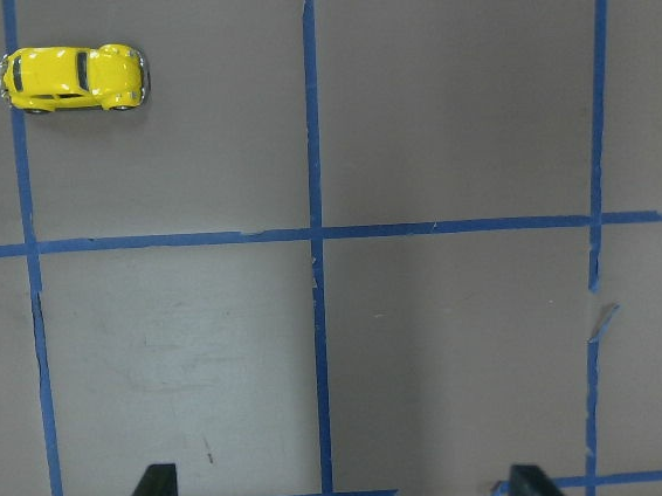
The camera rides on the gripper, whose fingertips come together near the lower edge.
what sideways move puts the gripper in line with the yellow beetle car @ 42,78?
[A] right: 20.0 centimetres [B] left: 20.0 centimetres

B

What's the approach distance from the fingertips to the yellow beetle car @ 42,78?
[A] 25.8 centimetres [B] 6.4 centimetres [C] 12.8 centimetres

A

